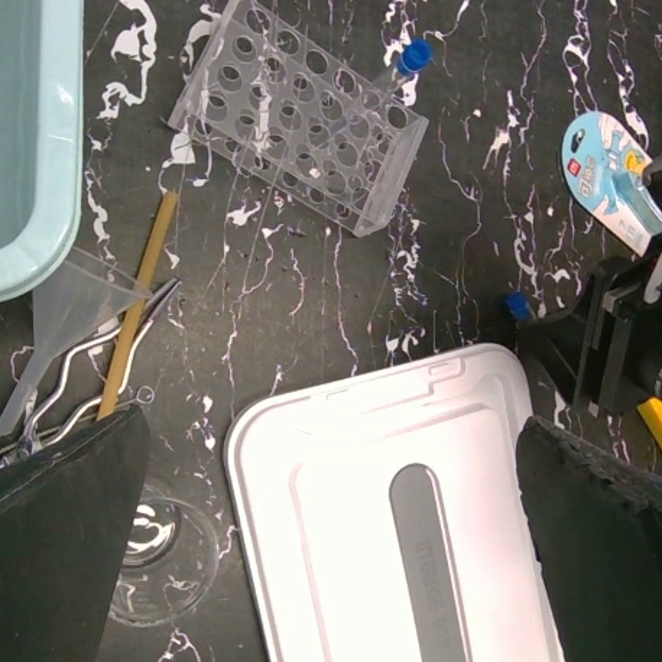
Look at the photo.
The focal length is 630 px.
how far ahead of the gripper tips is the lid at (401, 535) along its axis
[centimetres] approx. 8.0 cm
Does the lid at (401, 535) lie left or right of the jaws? right
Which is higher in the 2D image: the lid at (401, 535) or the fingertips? the fingertips
